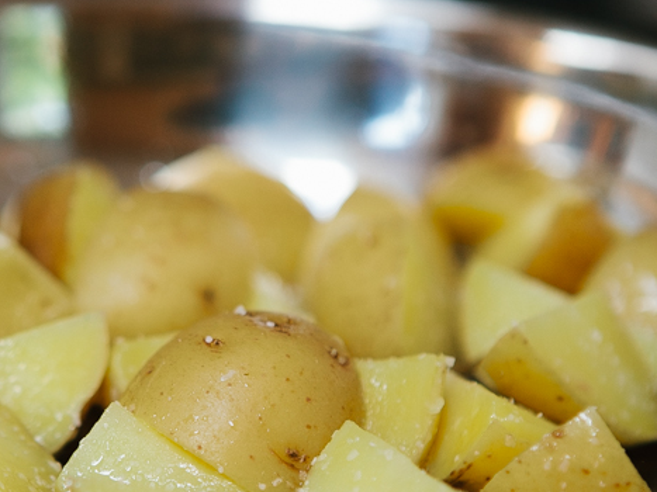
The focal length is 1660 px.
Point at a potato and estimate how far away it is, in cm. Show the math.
Location: (249, 395)
Opposite edges: (128, 387), (362, 404)
Apparent size = √((362 − 128)² + (404 − 387)²) = 235 px
True size ≈ 4.5 cm
Depth = focal length × true size ÷ apparent size = 1660 × 4.5 ÷ 235 = 31.8 cm
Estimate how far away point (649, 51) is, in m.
0.41
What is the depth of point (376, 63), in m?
0.44
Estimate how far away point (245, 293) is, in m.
0.37
